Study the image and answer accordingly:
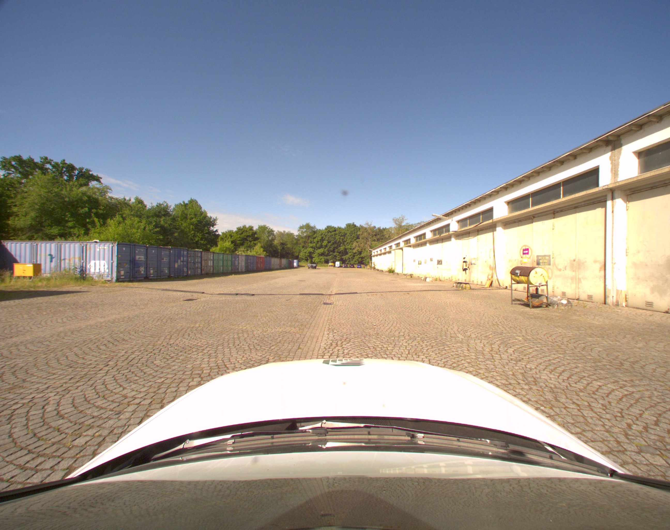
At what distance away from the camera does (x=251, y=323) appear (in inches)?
256

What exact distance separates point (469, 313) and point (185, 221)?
65931mm

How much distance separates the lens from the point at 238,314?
7.62m

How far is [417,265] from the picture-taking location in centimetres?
3016

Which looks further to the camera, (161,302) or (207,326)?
(161,302)

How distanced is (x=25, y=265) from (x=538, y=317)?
24.5 meters

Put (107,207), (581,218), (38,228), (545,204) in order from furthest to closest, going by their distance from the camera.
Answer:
1. (107,207)
2. (38,228)
3. (545,204)
4. (581,218)

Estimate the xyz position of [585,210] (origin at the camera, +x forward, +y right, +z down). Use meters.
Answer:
(9.37, 9.18, -1.98)

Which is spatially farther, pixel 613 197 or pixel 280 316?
pixel 613 197

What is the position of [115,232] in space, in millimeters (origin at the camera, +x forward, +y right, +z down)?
(23385, -20869, -2840)

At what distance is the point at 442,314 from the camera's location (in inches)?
290

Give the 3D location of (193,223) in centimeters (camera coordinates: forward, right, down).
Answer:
(5554, -3234, -866)

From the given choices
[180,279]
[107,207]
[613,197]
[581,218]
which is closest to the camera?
[613,197]

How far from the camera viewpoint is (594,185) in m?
9.06

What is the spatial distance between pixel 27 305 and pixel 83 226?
37671mm

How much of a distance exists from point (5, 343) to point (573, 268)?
1646cm

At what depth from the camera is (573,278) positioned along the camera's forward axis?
9839mm

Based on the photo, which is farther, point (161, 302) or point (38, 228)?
point (38, 228)

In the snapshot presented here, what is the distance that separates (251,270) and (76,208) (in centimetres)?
2384

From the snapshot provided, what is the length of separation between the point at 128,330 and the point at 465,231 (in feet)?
62.8

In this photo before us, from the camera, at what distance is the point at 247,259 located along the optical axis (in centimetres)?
3891

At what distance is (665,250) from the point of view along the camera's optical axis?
23.0 feet

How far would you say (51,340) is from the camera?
485cm
